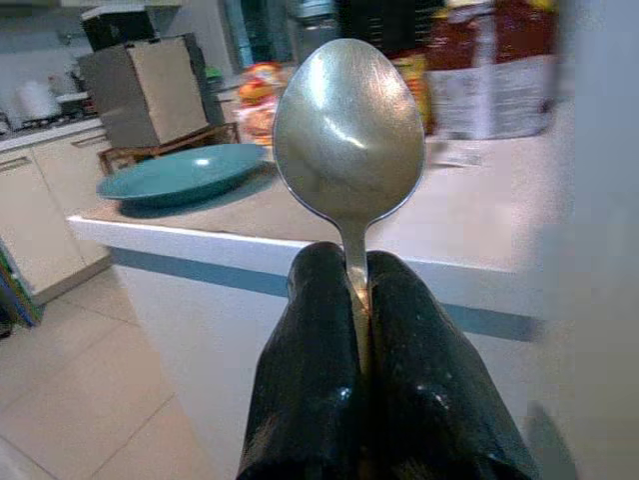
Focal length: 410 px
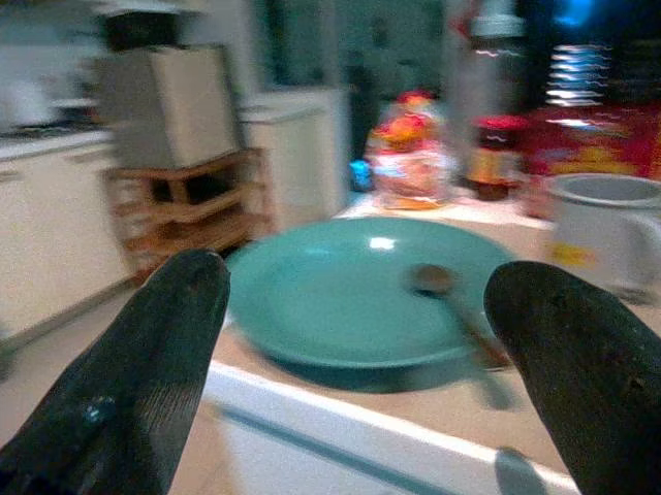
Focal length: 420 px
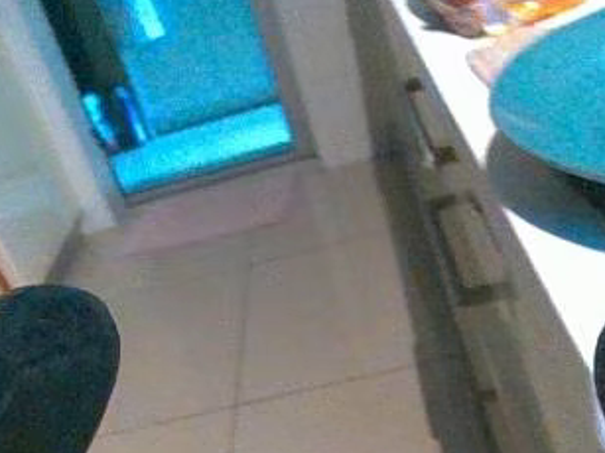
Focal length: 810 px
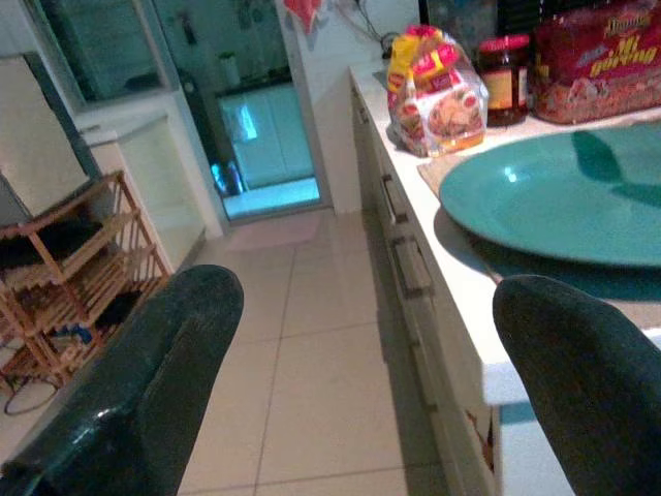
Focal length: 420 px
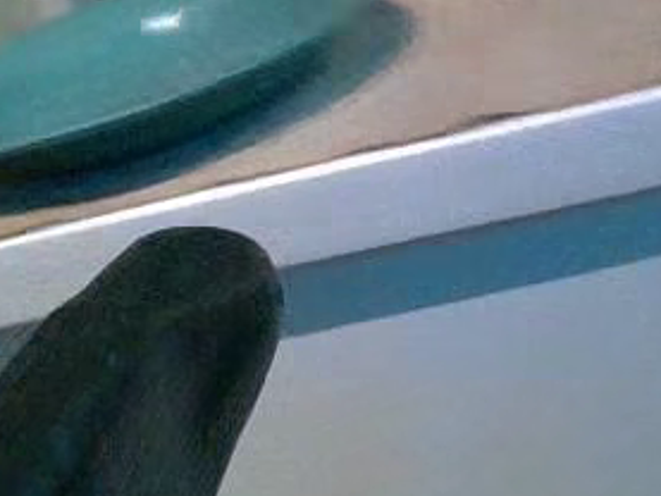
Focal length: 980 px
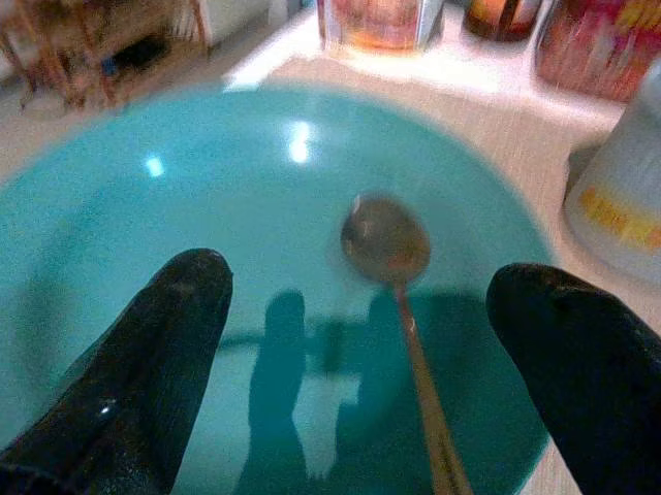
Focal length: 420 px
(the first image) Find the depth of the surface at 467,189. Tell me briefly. Looks like 369 millimetres.
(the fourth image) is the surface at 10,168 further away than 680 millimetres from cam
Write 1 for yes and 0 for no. 1
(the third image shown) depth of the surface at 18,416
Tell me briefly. About 72 millimetres from the camera.
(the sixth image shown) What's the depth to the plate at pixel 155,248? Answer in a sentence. It's roughly 181 millimetres from the lens.
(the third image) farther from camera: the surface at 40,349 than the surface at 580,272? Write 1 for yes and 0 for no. 0
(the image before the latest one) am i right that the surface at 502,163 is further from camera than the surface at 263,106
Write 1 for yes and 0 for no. 0
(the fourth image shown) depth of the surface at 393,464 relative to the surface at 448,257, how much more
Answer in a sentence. Depth difference is 608 millimetres.
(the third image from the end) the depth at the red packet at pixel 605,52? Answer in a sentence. It's about 468 millimetres away.
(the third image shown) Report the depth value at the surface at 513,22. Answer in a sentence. It's about 511 millimetres away.
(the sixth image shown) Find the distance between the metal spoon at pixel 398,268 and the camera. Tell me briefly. 171 millimetres, roughly.
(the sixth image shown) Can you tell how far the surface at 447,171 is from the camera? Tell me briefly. 185 millimetres.
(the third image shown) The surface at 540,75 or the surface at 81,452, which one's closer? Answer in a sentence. The surface at 81,452 is closer.
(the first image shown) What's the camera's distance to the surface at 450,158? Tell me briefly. Maybe 447 millimetres.
